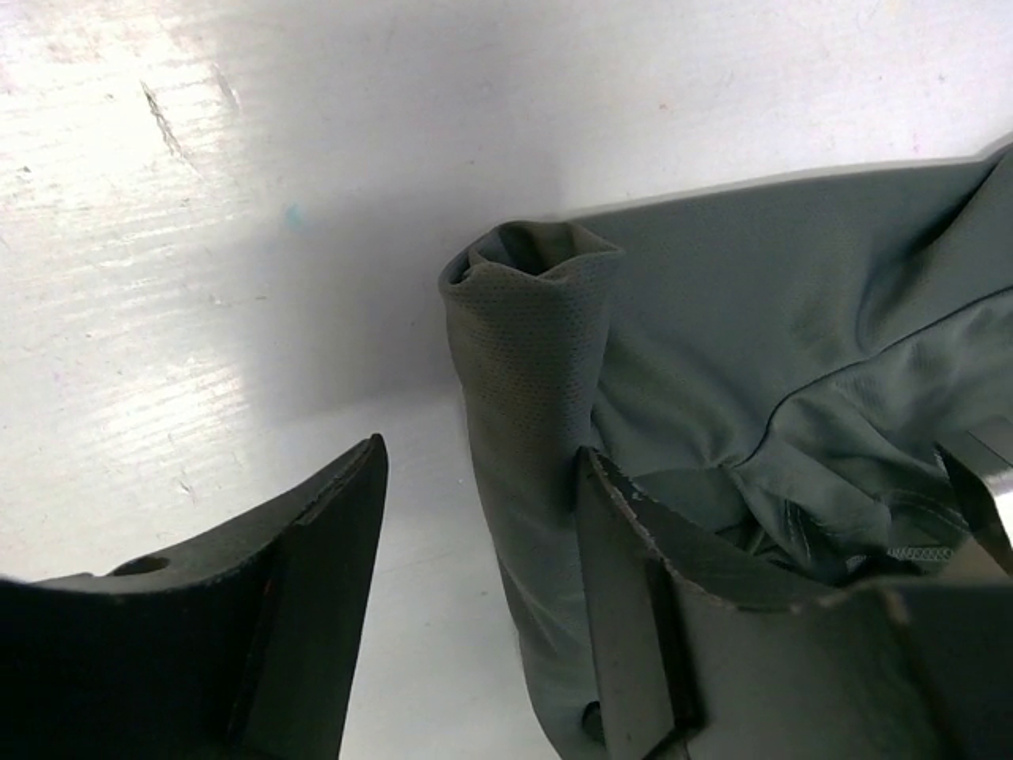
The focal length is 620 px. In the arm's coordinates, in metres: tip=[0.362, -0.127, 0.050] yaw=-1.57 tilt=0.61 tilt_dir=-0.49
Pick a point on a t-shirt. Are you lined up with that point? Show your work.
T-shirt: pixel (521, 350)
Going straight down, the gripper lands at: (462, 428)
Error right in the picture ~ 0.010 m
Error up in the picture ~ 0.027 m
Picture right, in the arm's axes = (cos(yaw), sin(yaw)) = (cos(-1.57), sin(-1.57)) = (0.001, -1.000)
Picture up, in the arm's axes = (-sin(yaw), cos(yaw)) = (1.000, 0.001)
Move = error right * picture right + error up * picture up = 0.010 * (0.001, -1.000) + 0.027 * (1.000, 0.001) = (0.027, -0.010) m
Target = tip + move = (0.362, -0.127) + (0.027, -0.010) = (0.389, -0.137) m
Distance to move = sqrt(0.027**2 + (-0.010)**2) = 0.029 m
Lined up (within 0.02 m)? 0.029 >= 0.02, so no
